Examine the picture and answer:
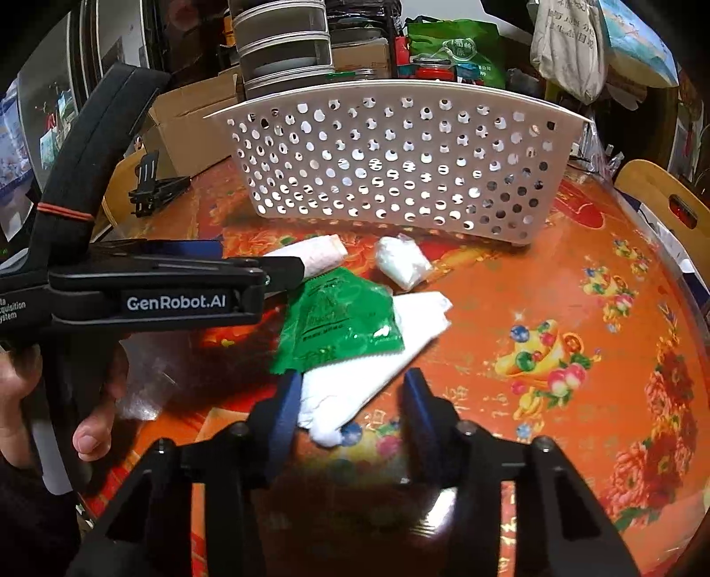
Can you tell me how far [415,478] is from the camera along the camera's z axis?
10.1 centimetres

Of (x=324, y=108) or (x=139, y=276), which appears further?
(x=324, y=108)

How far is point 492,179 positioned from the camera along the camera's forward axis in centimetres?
14.8

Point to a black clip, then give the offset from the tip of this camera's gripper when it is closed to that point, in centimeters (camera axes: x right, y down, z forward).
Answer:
[153, 189], offset (-31.7, -22.1, 19.2)

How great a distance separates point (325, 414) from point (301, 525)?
5.6cm

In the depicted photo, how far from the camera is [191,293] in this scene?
8.3 centimetres

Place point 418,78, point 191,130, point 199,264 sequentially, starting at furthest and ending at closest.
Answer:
1. point 418,78
2. point 191,130
3. point 199,264

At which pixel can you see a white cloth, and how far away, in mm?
[368,382], 121 mm

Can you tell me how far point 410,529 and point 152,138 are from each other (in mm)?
627

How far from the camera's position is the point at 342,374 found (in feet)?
0.408

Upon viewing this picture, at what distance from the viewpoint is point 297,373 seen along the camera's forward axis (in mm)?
122

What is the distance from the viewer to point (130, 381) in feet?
0.476

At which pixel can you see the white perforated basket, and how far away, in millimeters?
(400, 156), 157 millimeters

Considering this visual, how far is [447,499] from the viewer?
3.58 inches

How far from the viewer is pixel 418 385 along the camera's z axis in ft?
0.353

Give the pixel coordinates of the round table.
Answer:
(577, 289)

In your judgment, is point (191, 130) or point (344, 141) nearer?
point (344, 141)

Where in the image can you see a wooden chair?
(666, 204)

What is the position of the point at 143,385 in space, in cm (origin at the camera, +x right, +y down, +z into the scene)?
(-14.4, 5.6, 14.3)

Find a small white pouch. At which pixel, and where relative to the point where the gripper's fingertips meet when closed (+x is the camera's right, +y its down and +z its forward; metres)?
[402,262], offset (0.029, -0.061, 0.029)

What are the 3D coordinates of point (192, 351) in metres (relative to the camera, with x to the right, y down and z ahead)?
(-0.108, 0.032, 0.160)

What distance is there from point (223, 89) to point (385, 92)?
50.9 centimetres

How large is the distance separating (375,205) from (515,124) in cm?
11.9
